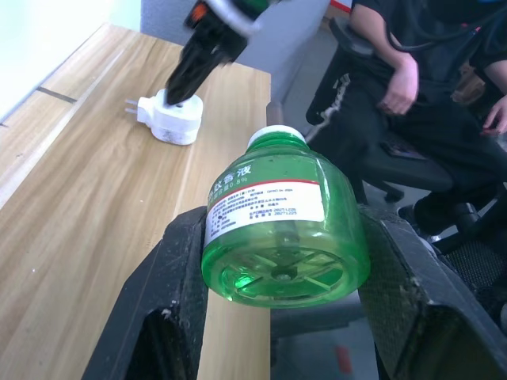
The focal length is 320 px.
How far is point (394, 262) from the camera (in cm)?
6.6
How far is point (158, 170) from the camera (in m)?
0.334
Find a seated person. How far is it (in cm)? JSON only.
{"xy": [411, 71], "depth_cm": 86.8}
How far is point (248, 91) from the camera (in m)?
0.506
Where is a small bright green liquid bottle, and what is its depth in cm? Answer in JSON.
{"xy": [281, 218], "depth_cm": 6.7}
